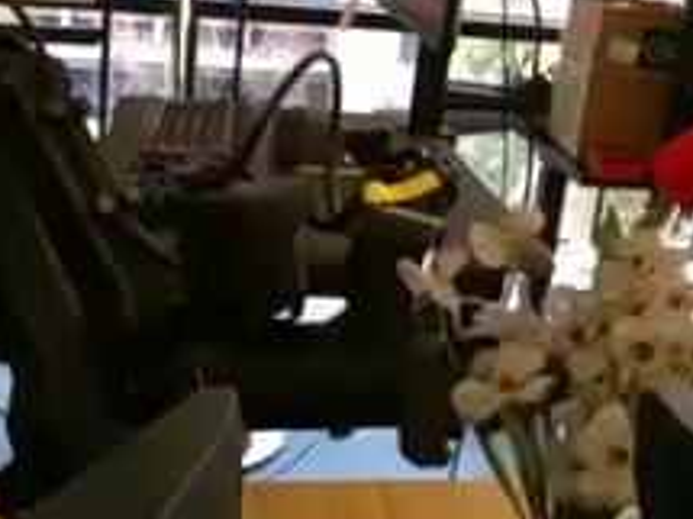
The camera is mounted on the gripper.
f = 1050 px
Work out which of the spot at <420, 156> and the spot at <446, 456> is closer to the camera. Answer in a sentence.
Answer: The nearer one is the spot at <446, 456>.
Give the depth of the spot at <601, 143> relative to the camera. I need it in inches. Roughly is fine. Tell me briefly.
Answer: Around 92 inches.
is the spot at <539, 407> behind the spot at <159, 149> depth-wise
Answer: no
What distance is the spot at <227, 485> from the camera at? I need it in inches. Roughly is fine. Tell me briefly.
Answer: Looks like 4 inches.
